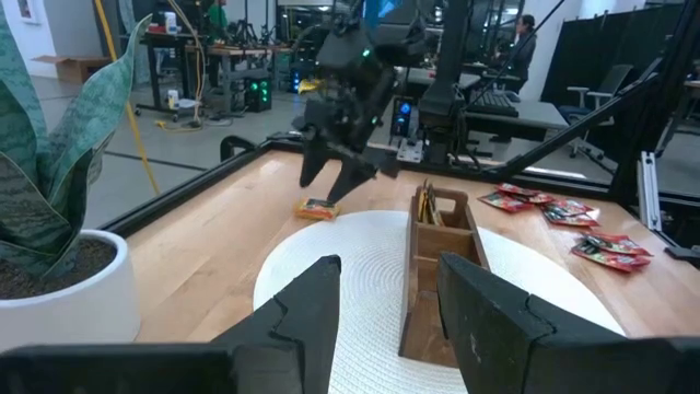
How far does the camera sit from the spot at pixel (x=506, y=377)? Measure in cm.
Maybe 6.7 cm.
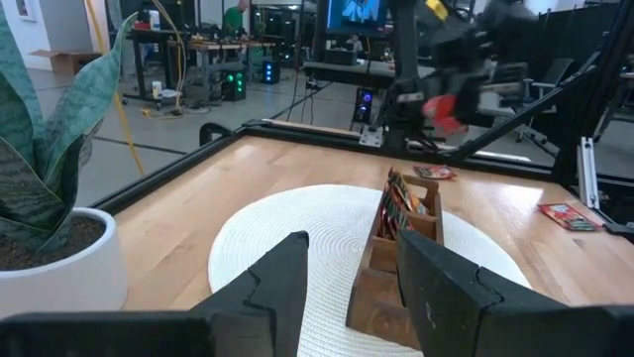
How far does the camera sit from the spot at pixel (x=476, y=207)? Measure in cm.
Maybe 54.4 cm.
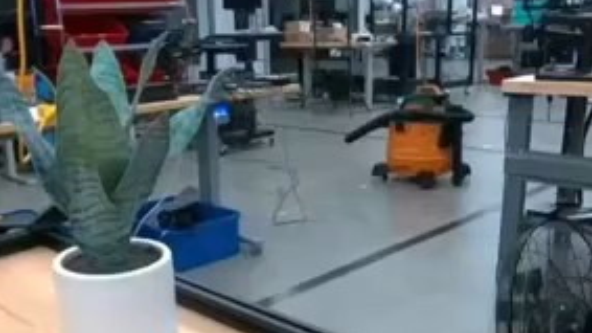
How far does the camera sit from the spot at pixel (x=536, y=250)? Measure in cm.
Maybe 204.3 cm.
